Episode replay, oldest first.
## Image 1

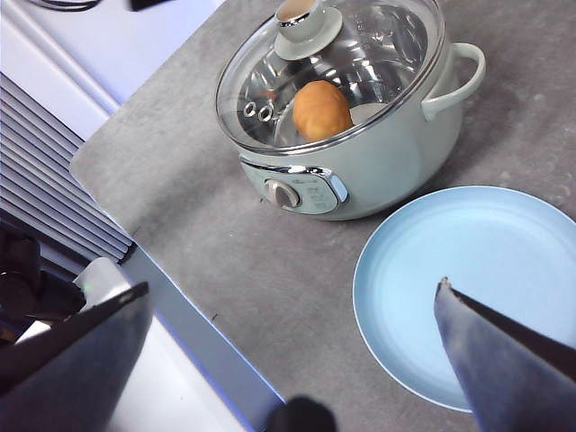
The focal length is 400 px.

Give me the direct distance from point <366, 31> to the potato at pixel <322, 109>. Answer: 4.3 inches
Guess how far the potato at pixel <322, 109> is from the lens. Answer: 16.5 inches
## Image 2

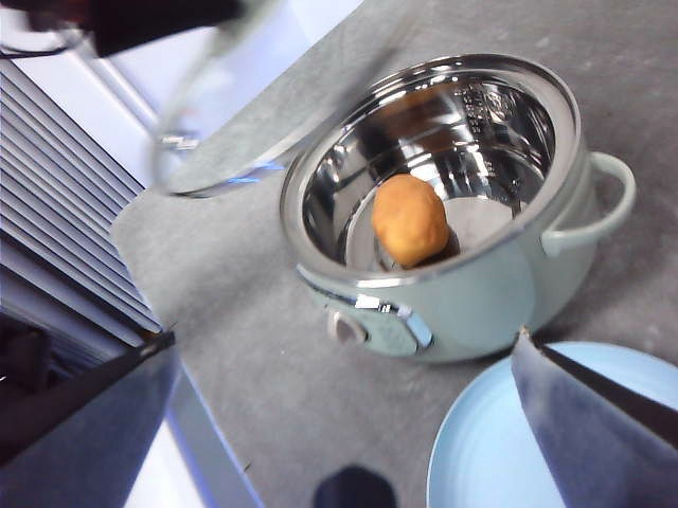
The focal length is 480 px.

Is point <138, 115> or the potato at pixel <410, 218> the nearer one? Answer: The potato at pixel <410, 218>
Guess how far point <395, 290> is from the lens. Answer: 12.3 inches
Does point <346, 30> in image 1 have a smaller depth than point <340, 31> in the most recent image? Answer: Yes
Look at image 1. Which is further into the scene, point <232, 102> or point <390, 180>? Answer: Point <232, 102>
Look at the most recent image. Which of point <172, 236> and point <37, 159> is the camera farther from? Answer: Point <37, 159>
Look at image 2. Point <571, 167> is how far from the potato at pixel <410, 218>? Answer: 4.9 inches
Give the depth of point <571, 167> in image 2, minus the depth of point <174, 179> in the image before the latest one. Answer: -13.3 inches
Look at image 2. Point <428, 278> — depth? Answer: 11.9 inches
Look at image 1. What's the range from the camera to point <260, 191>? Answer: 17.3 inches
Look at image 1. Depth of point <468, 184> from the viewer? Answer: 16.7 inches
